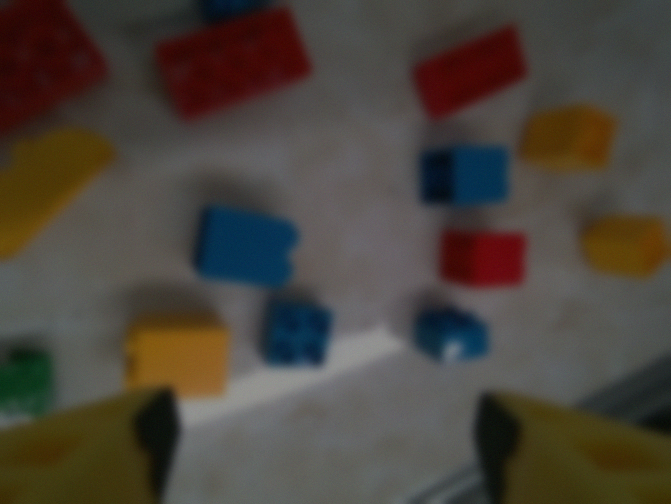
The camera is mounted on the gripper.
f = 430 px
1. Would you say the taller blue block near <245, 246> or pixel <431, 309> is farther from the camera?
pixel <431, 309>
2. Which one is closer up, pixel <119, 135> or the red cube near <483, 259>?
pixel <119, 135>
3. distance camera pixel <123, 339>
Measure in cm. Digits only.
20.1
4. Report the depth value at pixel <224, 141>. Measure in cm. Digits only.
21.1
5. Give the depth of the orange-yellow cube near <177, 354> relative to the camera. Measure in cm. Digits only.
18.2
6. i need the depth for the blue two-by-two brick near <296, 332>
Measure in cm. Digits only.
21.2
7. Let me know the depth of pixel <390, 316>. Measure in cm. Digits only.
26.0
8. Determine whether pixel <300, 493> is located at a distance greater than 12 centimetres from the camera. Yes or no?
Yes.
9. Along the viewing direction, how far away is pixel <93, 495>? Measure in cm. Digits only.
6.1
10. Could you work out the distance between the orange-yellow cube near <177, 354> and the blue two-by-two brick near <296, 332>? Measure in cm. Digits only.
5.8
